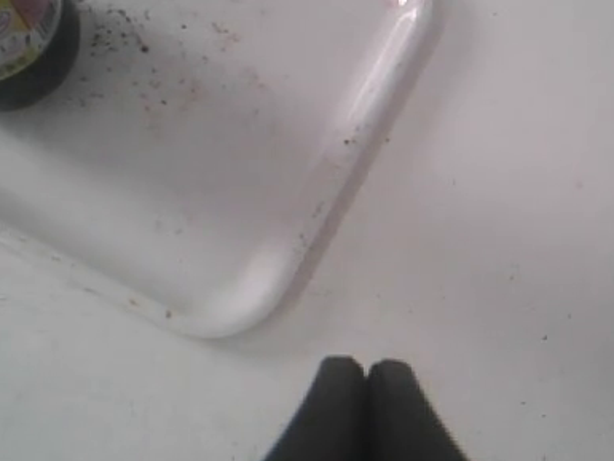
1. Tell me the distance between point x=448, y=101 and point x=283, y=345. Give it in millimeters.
It comes to 130 mm.
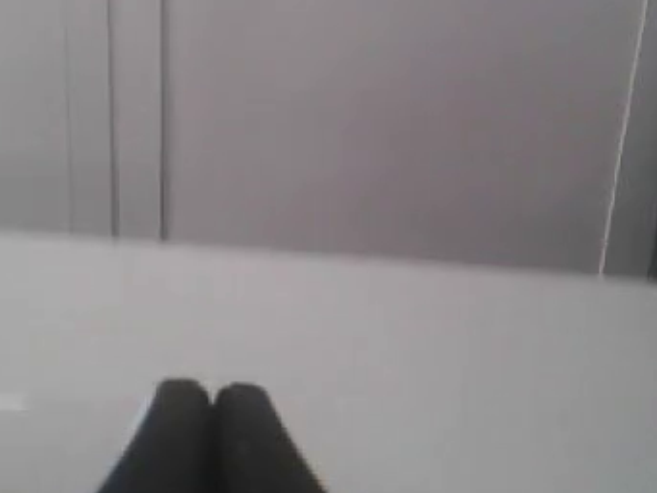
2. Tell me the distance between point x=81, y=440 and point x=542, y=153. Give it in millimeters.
It comes to 824 mm.
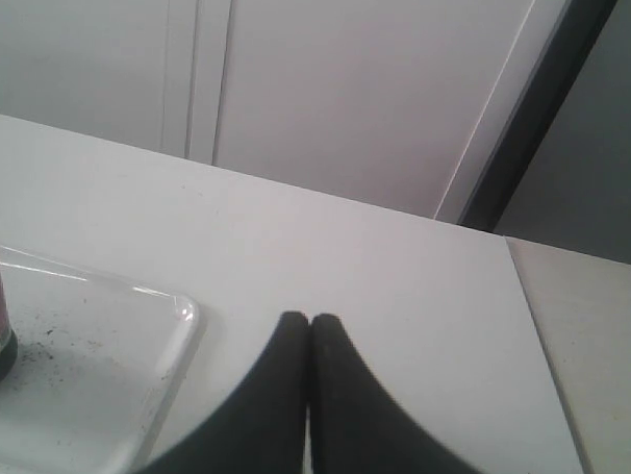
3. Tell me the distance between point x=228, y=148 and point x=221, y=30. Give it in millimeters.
It comes to 258 mm.
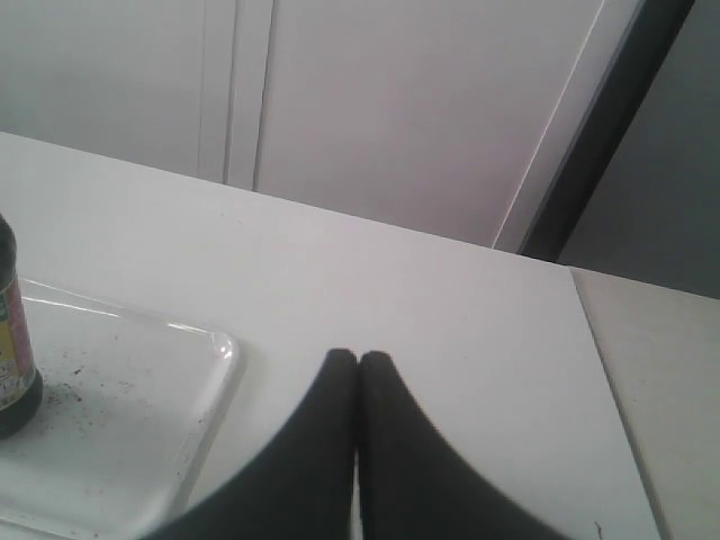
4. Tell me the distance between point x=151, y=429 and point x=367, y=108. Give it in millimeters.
It comes to 752 mm.
